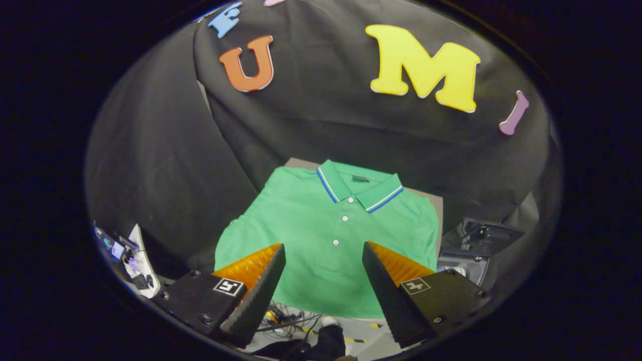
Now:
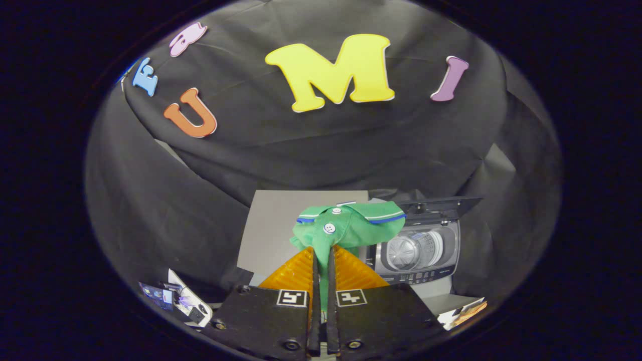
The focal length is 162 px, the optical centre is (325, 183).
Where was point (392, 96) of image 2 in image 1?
[473, 109]
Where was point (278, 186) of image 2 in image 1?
hidden
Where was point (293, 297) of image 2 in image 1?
on the gripper
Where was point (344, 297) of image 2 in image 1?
on the gripper
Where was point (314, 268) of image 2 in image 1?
on the gripper
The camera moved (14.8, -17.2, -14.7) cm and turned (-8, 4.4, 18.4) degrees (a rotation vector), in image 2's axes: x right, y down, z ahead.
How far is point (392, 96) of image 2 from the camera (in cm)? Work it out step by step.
In image 1: (473, 109)
Lens distortion: too large to triangulate
Depth ≈ 43.0 cm
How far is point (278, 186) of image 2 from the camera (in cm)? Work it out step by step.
In image 1: hidden, so can't triangulate
Depth ≈ 114.6 cm
